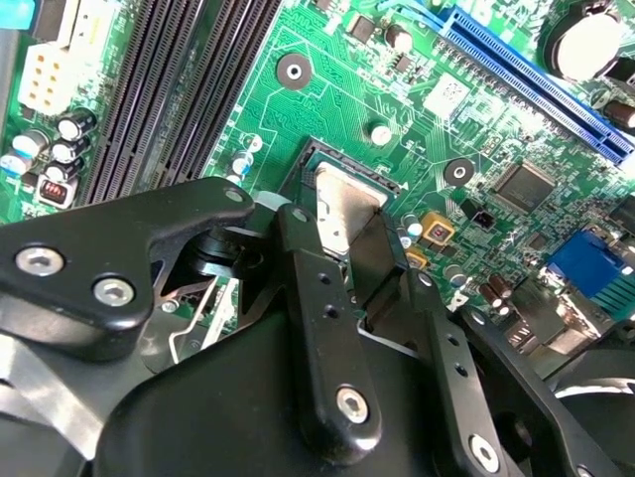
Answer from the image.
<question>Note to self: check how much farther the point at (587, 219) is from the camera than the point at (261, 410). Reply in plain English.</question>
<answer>by 11.0 cm</answer>
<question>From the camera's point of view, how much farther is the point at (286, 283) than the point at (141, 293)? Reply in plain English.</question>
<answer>by 2.4 cm</answer>
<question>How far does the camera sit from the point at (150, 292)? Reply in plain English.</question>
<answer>It's about 6.8 cm away.</answer>
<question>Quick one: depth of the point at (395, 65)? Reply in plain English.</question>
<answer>13.5 cm.</answer>
